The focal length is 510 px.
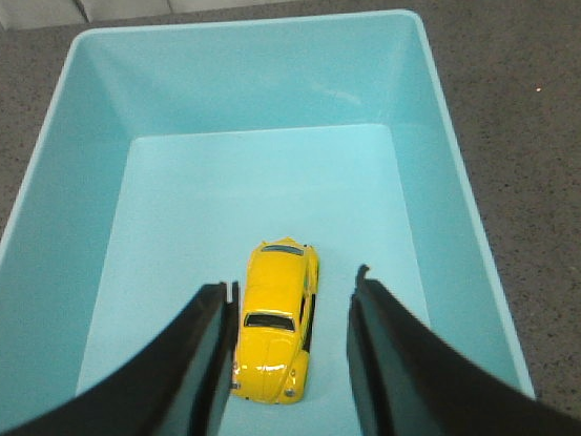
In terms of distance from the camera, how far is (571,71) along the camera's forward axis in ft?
1.495

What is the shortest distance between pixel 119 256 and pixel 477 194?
26.4 cm

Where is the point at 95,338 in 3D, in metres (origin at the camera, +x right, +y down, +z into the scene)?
(-0.123, 0.076, 0.329)

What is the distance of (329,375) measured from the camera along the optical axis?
313 mm

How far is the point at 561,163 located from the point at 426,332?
1.188ft

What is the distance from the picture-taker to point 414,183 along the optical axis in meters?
0.354

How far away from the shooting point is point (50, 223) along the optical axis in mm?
290

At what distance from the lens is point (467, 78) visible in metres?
0.459

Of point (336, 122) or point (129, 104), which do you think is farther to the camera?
point (336, 122)

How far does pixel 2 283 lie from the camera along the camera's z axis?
0.245 metres

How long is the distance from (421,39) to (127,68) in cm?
20.7

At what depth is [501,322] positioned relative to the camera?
22.2 centimetres

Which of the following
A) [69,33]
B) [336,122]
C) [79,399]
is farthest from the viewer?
[69,33]

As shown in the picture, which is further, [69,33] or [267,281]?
[69,33]

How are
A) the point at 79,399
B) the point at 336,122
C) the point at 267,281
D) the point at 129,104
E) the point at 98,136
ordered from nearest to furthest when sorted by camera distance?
the point at 79,399 < the point at 267,281 < the point at 98,136 < the point at 129,104 < the point at 336,122

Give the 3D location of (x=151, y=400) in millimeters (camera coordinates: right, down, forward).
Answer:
(-19, 24, 71)

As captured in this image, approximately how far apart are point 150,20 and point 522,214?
0.395 meters

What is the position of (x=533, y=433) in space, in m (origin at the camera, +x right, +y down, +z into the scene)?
(0.029, 0.025, 0.063)

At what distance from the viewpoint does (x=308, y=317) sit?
0.308m

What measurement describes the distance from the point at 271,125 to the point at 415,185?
0.135m

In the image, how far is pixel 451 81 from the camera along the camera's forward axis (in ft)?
1.502

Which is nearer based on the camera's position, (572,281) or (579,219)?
(572,281)

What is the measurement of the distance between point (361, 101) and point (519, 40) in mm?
193
